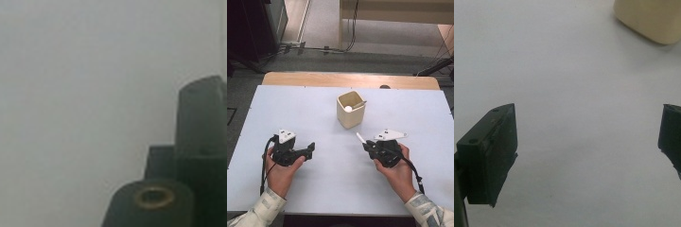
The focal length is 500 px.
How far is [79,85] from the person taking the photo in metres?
0.186

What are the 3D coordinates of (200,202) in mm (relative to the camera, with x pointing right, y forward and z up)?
(14, 78, -14)

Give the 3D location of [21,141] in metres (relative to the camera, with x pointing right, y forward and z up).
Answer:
(-0.030, 0.178, -0.009)

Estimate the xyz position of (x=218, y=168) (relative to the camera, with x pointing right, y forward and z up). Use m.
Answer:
(0.017, 0.077, -0.009)

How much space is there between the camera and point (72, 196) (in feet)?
0.536

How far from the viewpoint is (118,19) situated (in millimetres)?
199

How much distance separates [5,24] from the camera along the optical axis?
0.210m

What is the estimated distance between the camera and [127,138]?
0.557 feet

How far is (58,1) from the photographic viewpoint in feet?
0.691

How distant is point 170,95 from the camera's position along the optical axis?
175mm

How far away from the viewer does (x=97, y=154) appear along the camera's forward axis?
169mm

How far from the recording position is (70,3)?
8.20 inches
